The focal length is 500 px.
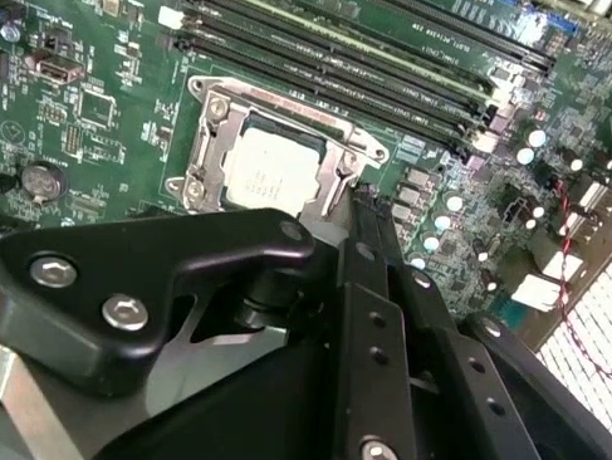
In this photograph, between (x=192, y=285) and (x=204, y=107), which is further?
(x=204, y=107)

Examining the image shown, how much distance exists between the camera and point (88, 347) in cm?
6.7

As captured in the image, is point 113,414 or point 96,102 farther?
point 96,102

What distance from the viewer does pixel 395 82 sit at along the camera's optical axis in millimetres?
231

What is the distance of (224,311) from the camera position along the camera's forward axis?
110 mm

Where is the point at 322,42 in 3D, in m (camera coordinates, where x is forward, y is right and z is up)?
(0.224, 0.007, 0.084)

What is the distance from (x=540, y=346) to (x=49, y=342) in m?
0.25

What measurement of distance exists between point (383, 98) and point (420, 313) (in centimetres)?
15.0

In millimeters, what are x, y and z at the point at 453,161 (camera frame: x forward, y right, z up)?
(250, 74, 34)

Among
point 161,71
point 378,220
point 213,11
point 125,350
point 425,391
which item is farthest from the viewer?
point 161,71

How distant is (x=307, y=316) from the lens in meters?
0.11

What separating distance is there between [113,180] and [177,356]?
0.20 m

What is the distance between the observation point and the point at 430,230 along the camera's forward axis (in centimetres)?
26.9

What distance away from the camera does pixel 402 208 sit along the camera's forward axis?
25.8 centimetres

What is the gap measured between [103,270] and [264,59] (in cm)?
17.3

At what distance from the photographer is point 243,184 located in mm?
258

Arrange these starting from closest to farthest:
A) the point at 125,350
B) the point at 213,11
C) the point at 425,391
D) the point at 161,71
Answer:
the point at 125,350 < the point at 425,391 < the point at 213,11 < the point at 161,71

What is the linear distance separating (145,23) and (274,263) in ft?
0.56

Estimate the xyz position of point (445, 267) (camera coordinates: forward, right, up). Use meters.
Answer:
(0.281, 0.080, -0.021)

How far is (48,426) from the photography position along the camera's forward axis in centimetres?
6.8

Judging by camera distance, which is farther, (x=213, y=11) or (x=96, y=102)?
(x=96, y=102)

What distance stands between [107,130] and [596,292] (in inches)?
10.02

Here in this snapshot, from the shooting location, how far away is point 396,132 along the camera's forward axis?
0.24 metres
